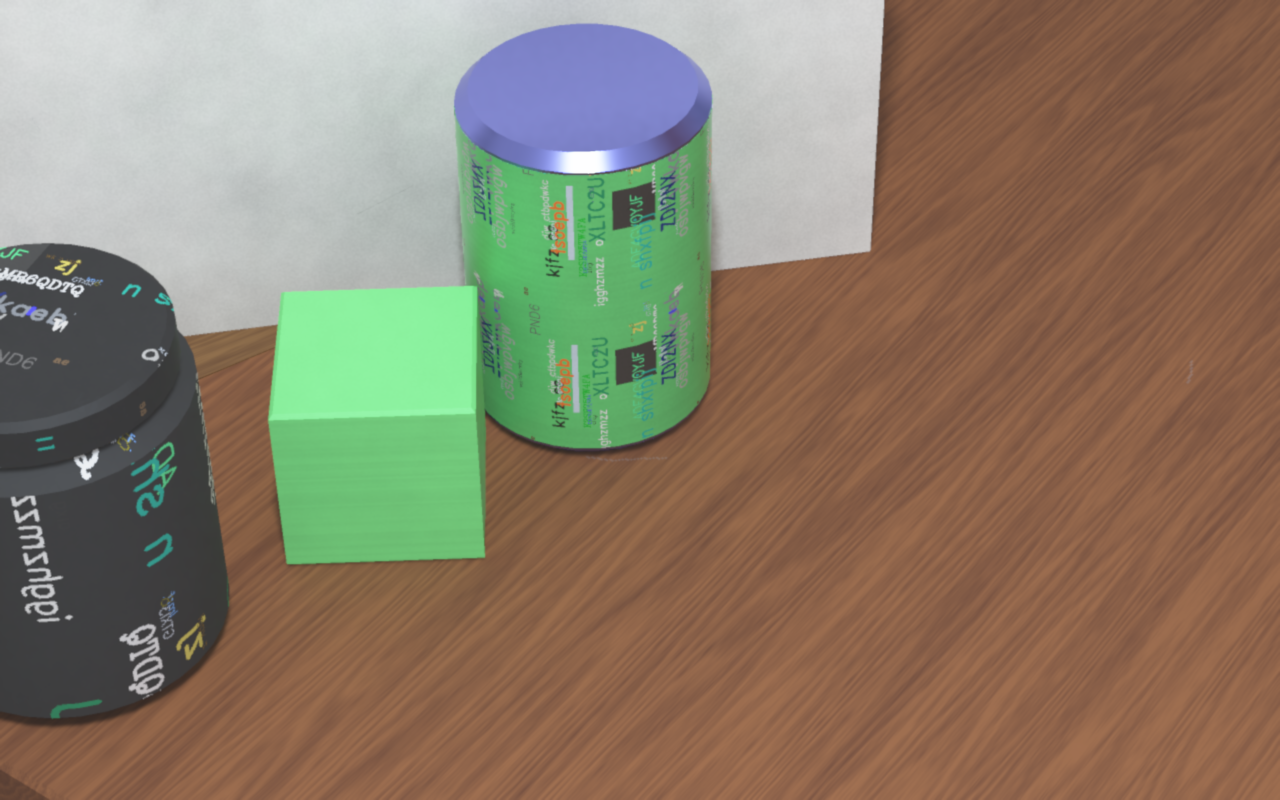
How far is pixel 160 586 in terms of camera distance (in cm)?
71.9

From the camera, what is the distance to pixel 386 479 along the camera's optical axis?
764 mm

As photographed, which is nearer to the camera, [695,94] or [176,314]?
[695,94]

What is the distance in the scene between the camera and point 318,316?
0.781 m

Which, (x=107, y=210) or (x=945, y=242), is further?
(x=945, y=242)

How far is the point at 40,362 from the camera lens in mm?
689

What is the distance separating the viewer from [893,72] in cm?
97.7

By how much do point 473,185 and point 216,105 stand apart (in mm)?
92

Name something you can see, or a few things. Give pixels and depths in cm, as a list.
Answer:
- can (588, 232): 76.3 cm

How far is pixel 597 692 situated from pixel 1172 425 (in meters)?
0.206

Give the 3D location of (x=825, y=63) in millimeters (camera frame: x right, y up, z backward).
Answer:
(58, 105, -845)

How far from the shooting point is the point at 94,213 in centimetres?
82.9

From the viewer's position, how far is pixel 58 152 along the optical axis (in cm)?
81.3

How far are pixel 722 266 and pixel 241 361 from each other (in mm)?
159

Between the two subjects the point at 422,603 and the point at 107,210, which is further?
the point at 107,210

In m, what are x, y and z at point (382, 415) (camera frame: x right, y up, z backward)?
(-0.071, -0.004, -0.749)

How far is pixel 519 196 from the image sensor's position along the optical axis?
0.761 meters

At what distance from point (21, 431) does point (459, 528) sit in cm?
14.9
